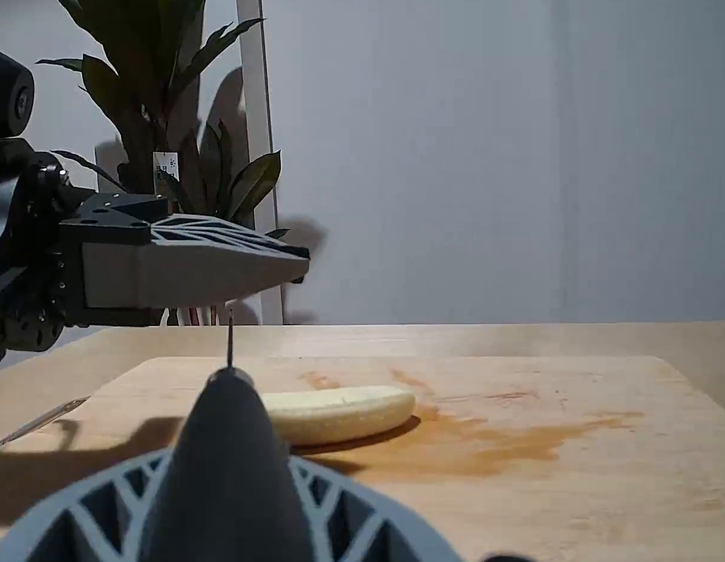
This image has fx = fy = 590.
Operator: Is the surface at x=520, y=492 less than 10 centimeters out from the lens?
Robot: no
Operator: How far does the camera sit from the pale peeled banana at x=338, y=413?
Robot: approximately 25.9 centimeters
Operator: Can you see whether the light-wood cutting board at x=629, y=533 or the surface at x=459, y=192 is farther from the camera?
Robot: the surface at x=459, y=192
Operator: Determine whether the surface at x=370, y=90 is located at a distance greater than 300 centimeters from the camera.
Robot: no
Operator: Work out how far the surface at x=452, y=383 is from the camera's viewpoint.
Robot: approximately 35.5 centimeters
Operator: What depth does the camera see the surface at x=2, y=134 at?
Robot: approximately 18.9 centimeters
